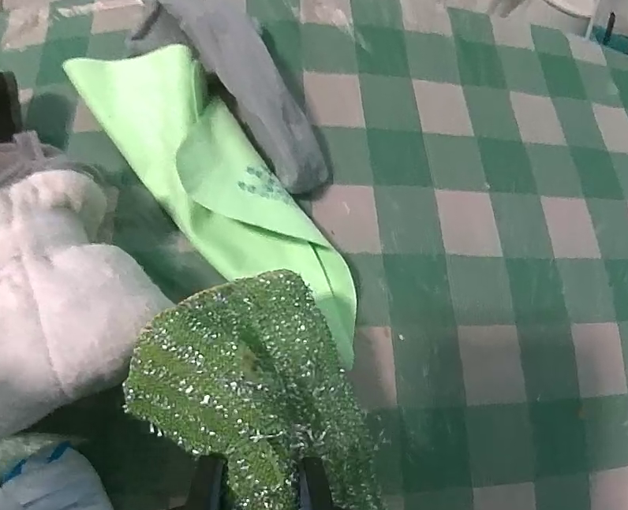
How distant is the light green cloth located at (214, 180) from the grey sock located at (256, 84) (centimetres)?

4.8 centimeters

How distant is the green checked table located at (516, 235) from the sparkly green scrub cloth located at (240, 376) (centimetres)?

16.8 centimeters

How distant is point (316, 244) from point (504, 319) (centimetres)?

9.1 centimeters

How distant is point (147, 396) from point (402, 98) (centimetres)?

20.4 centimeters

How distant is point (65, 85) from point (281, 217) (centimetres)?

15.0 centimeters

